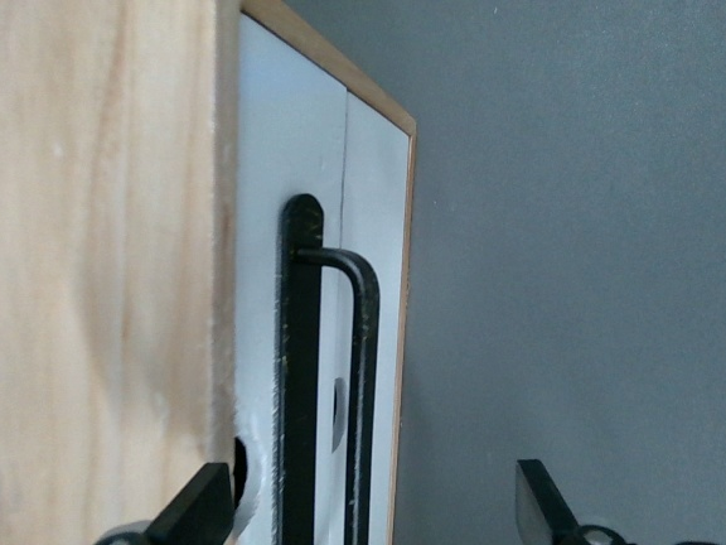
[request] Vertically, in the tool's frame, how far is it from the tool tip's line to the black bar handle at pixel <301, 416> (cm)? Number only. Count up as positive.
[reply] 1.2
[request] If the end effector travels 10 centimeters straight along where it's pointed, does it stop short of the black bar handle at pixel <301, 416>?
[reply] no
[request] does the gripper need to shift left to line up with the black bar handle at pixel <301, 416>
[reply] yes
